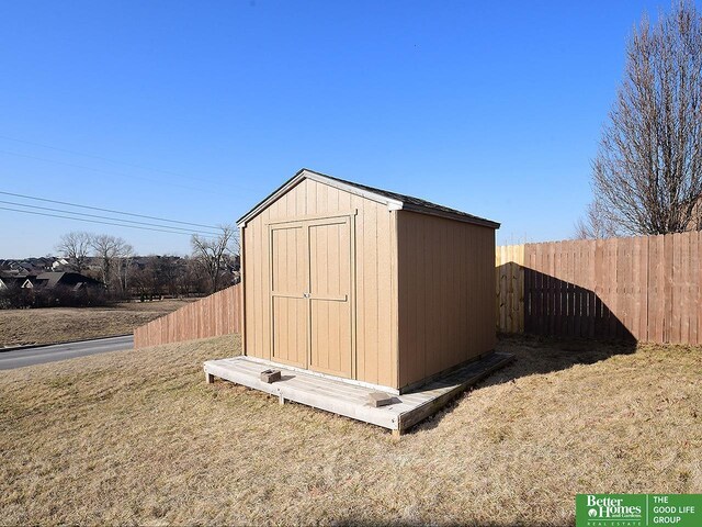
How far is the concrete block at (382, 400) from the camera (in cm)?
397.7
